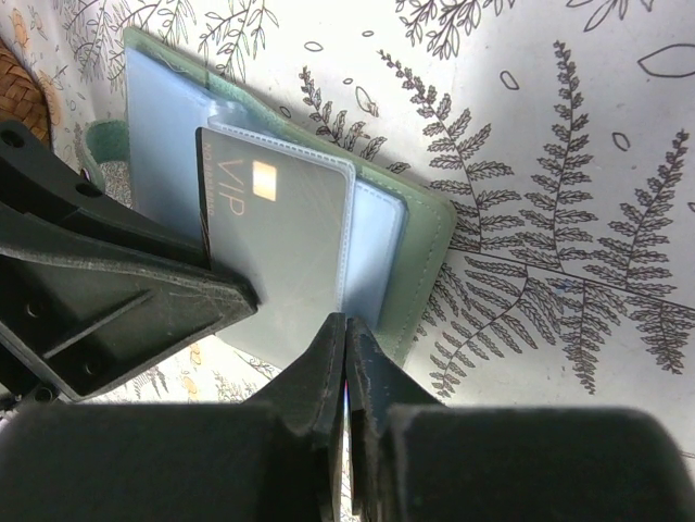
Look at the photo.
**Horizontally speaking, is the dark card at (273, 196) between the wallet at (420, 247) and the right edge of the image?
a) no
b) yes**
a

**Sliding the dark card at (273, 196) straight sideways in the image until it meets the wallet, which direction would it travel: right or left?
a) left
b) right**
b

